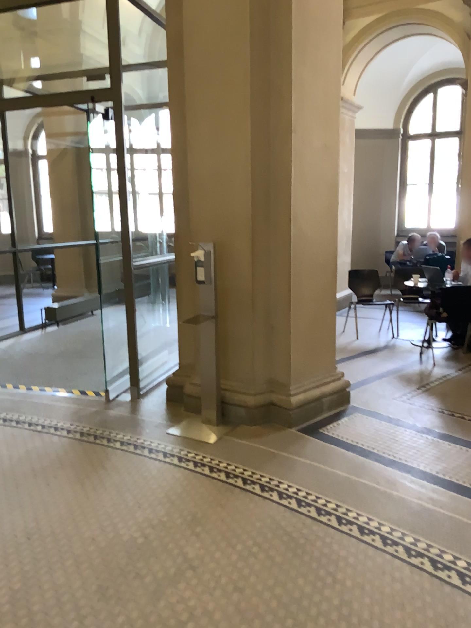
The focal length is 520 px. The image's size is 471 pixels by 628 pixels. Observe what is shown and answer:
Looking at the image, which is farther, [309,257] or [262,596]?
[309,257]

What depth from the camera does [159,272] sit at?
451 cm

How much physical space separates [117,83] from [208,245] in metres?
1.48

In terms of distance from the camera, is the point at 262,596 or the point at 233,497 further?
the point at 233,497

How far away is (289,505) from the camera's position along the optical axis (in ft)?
9.07

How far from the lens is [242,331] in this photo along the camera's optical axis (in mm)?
3836

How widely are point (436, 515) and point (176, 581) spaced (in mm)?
1358

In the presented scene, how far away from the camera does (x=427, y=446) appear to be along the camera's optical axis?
11.3ft

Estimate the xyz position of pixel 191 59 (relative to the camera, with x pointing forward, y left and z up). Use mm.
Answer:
(3686, 319, 1789)

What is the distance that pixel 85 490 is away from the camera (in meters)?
2.97

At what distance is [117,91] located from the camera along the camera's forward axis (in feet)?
13.0

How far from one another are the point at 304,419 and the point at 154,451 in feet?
3.74

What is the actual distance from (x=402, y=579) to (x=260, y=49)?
319 centimetres

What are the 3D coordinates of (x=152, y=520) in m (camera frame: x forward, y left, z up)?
(2.66, 0.43, -1.06)

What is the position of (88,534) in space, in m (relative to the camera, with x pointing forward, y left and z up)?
(2.55, 0.72, -1.09)

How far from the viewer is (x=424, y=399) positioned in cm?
427

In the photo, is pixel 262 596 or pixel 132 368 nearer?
pixel 262 596

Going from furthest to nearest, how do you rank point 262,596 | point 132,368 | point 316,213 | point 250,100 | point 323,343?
1. point 132,368
2. point 323,343
3. point 316,213
4. point 250,100
5. point 262,596

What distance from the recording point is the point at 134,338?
437 centimetres

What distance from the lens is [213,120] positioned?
12.0 feet

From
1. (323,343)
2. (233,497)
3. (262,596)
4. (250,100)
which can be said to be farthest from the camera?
(323,343)

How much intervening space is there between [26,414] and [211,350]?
62.8 inches

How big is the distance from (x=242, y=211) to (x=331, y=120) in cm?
93
